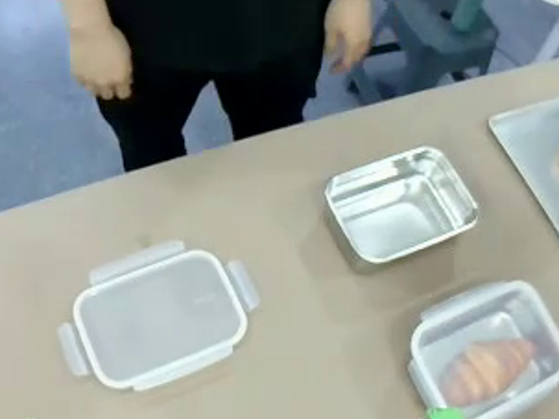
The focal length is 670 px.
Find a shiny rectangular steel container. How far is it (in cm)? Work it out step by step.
Pixel: (399, 205)
Opposite edges: (385, 159), (419, 249)
Span in the image = sqrt((419 - 385)^2 + (249 - 159)^2) = 96 px
Physical span: about 12.6 cm
Depth = focal length * physical span / span in the image = 670 * 12.6 / 96 = 87.9 cm
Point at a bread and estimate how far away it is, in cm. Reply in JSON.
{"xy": [484, 371], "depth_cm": 73.9}
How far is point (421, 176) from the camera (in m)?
0.89
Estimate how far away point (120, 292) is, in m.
0.79
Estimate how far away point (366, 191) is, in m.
0.87
